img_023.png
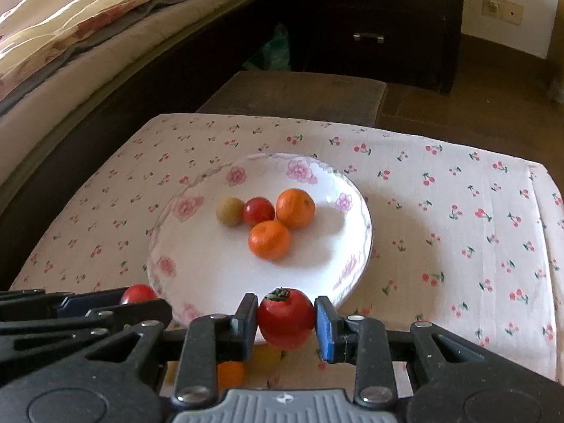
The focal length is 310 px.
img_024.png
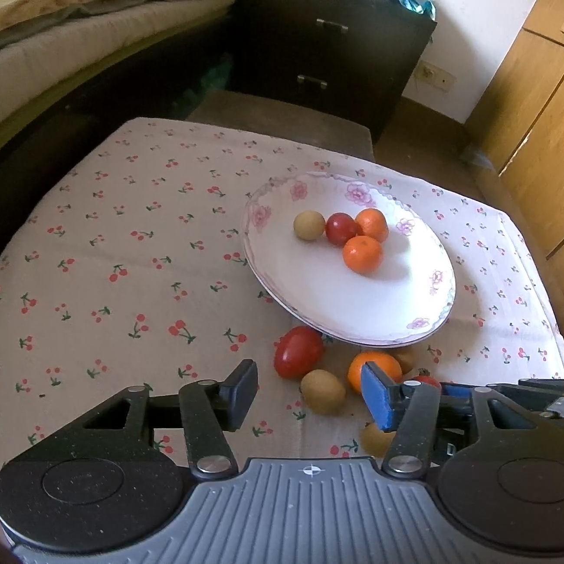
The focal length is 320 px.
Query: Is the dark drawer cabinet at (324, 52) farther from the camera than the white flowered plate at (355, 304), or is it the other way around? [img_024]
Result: The dark drawer cabinet.
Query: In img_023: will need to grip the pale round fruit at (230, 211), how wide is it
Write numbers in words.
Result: Twenty-five millimetres.
